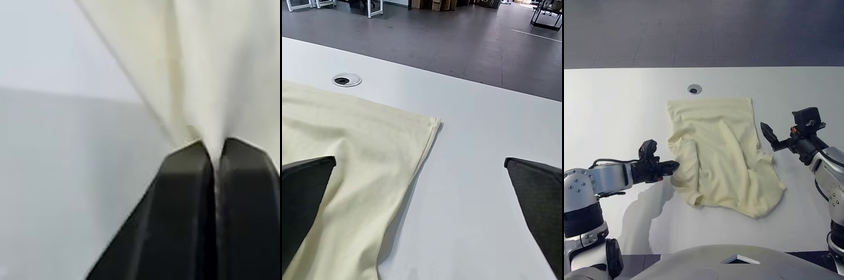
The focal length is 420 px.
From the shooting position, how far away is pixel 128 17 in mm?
104

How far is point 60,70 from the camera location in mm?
103

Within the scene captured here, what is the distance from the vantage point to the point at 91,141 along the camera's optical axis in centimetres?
10.4

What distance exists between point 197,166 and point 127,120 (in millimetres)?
31

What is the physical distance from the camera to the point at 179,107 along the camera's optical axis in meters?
0.10

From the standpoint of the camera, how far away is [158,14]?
0.10 m

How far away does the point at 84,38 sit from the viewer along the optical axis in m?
0.10

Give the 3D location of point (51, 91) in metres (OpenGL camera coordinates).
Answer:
(-0.019, 0.011, -0.103)

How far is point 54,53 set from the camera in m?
0.10

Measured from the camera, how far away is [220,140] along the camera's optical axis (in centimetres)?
9.8

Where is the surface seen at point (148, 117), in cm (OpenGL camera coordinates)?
(0.2, 0.5, -10.3)

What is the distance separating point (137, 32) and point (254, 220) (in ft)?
0.19

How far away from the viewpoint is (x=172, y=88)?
0.10 m

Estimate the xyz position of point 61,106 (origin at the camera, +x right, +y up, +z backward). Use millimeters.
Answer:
(-17, 8, -103)
